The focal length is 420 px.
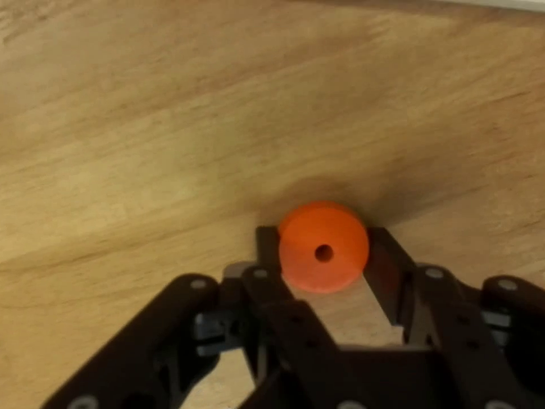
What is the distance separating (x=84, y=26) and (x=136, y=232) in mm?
81

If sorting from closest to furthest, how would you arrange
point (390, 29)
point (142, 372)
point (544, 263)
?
1. point (142, 372)
2. point (390, 29)
3. point (544, 263)

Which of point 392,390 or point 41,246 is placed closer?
point 392,390

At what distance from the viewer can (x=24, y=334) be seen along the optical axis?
7.21 inches

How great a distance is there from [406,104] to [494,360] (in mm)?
101

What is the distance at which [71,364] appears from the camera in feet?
0.614

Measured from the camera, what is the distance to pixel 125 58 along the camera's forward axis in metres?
0.155

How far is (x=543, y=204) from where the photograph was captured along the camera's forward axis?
170 mm

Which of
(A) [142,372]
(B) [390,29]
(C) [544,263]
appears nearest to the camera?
(A) [142,372]

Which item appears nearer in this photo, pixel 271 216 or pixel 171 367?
pixel 171 367

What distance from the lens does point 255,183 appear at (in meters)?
0.167

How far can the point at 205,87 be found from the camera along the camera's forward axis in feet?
0.517

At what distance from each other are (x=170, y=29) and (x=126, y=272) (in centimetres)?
10.0

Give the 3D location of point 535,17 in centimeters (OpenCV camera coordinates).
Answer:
(9.2, -6.6, 15.3)

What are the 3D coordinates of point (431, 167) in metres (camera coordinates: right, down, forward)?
(0.061, -0.014, 0.166)

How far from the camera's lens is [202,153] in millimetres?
164

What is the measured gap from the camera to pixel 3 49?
0.503ft

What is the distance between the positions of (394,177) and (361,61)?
0.046 m

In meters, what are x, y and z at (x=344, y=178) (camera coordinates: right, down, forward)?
(0.028, -0.010, 0.167)

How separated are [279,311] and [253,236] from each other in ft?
0.243

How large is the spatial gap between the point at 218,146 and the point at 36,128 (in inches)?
2.88

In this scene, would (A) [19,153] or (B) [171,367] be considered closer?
(B) [171,367]

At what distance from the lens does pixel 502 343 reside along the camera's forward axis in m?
0.121
